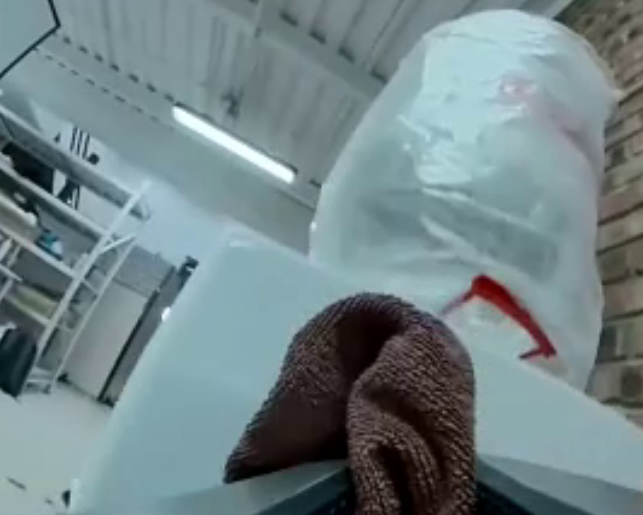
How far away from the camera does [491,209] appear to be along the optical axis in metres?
0.211

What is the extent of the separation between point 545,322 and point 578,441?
8.8cm

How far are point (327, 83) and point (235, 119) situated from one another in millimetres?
1302

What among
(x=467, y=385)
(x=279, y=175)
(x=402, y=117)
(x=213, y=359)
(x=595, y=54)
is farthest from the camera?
(x=279, y=175)

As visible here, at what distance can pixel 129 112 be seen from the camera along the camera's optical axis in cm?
378.3

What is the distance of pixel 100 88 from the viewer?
11.999 ft

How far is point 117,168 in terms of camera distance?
3.895 m

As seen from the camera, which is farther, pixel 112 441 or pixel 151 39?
pixel 151 39

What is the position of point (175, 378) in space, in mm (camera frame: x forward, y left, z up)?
(108, 45, -35)

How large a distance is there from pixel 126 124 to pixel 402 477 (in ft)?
14.740

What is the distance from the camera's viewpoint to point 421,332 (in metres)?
0.093

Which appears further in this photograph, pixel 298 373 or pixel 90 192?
pixel 90 192

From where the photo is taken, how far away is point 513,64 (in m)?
0.282

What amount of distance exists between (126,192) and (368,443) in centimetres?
384.8

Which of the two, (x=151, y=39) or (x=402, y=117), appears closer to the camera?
(x=402, y=117)

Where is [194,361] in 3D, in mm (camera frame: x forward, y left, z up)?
(111, 39, -31)

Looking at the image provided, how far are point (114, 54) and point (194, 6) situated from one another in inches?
55.94

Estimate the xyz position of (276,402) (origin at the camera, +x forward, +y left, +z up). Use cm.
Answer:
(10.4, 1.4, -4.2)

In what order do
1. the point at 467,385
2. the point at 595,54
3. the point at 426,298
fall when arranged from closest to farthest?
the point at 467,385 < the point at 426,298 < the point at 595,54

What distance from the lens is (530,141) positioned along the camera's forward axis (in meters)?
0.232

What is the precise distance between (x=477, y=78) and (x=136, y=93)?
418.7cm

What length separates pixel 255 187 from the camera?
4.143 meters

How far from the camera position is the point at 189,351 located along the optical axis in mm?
111
